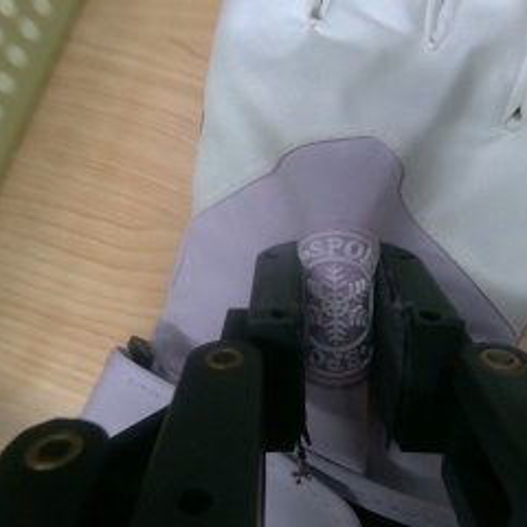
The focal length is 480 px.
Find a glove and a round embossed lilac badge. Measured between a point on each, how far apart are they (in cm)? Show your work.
Glove: pixel (416, 121), depth ≈ 9.7 cm
Round embossed lilac badge: pixel (337, 251), depth ≈ 8.8 cm
Gap in the image plane ≈ 3.2 cm
Depth gap = 9.7 - 8.8 = 0.9 cm
Distance = √(gap in the image plane² + depth gap²) = √(3.2² + 0.9²) = 3.3 cm
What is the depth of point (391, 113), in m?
0.097
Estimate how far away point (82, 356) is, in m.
0.203
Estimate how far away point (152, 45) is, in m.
0.239
